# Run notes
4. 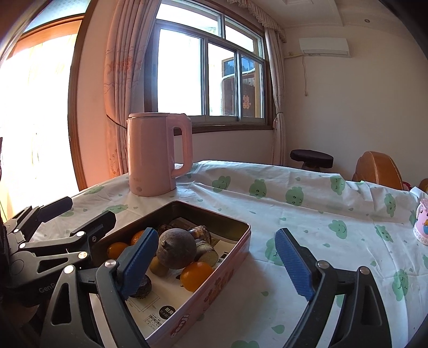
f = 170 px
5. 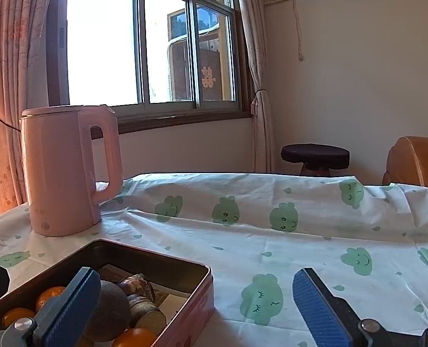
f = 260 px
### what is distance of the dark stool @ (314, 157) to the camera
1909 mm from the camera.

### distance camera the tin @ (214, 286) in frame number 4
It's roughly 142 mm from the lens.

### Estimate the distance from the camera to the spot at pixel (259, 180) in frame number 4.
Roughly 395 mm from the viewpoint.

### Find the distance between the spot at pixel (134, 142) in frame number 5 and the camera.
1352 mm or so.

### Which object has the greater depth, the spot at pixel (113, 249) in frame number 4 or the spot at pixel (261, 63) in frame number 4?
The spot at pixel (261, 63) in frame number 4 is deeper.

